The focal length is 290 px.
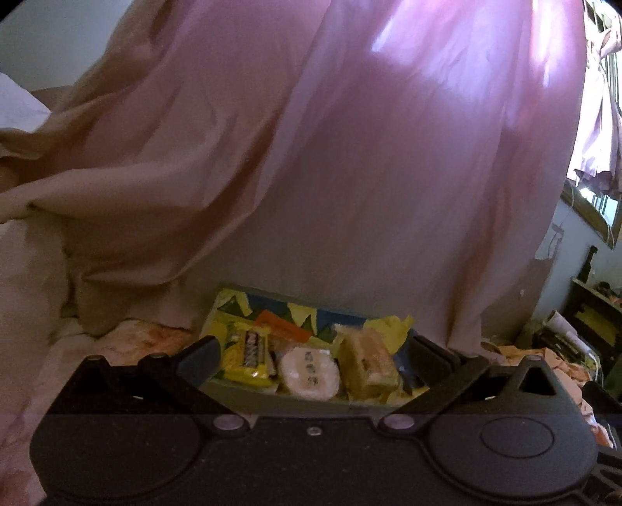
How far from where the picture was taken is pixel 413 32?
0.437 metres

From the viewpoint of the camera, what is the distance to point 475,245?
637 millimetres

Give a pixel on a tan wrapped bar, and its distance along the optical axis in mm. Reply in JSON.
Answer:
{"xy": [367, 362], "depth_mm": 320}

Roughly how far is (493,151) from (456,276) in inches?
12.43

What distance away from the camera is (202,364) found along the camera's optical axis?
11.2 centimetres

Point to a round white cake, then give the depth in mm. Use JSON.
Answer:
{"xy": [309, 372], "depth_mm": 309}

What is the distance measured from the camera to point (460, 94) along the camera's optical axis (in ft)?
1.409

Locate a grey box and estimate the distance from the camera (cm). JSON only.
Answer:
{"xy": [296, 401], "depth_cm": 26.8}

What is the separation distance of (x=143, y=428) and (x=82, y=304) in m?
0.382

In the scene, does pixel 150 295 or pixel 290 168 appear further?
pixel 290 168

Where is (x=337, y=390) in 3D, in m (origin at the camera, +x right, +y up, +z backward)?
(0.026, -0.134, -0.301)

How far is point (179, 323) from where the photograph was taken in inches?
14.27

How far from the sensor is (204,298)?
468mm

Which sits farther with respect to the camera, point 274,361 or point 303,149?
point 303,149

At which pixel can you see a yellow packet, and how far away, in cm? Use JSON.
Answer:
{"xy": [249, 356], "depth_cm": 31.3}

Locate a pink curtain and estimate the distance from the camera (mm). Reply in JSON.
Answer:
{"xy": [350, 156], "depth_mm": 498}

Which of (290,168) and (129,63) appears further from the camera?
(290,168)

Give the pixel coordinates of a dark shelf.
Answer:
(595,311)

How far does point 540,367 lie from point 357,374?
0.256 meters

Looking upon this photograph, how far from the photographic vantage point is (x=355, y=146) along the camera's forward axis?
0.493 m

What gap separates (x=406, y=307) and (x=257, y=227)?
1.187 ft

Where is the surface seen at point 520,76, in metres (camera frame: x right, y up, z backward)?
(0.559, 0.519, -0.501)

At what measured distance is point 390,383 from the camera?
0.986 feet
